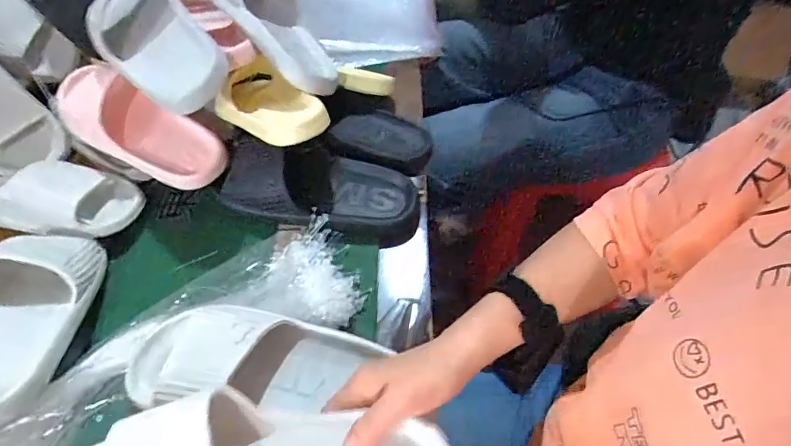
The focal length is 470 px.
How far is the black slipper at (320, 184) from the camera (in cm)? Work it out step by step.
Opposite edges: (229, 163), (419, 213)
Physical size parallel to the image plane ≈ 23.7 cm
Apparent size = √((419 − 229)² + (213 − 163)²) = 196 px
Depth = focal length × physical size / apparent size = 470 × 23.7 / 196 = 56.8 cm
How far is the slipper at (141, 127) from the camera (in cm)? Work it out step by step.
Opposite edges: (62, 84), (215, 179)
Physical size parallel to the image plane ≈ 22.5 cm
Apparent size = √((215 − 62)² + (179 − 84)²) = 180 px
Depth = focal length × physical size / apparent size = 470 × 22.5 / 180 = 58.8 cm
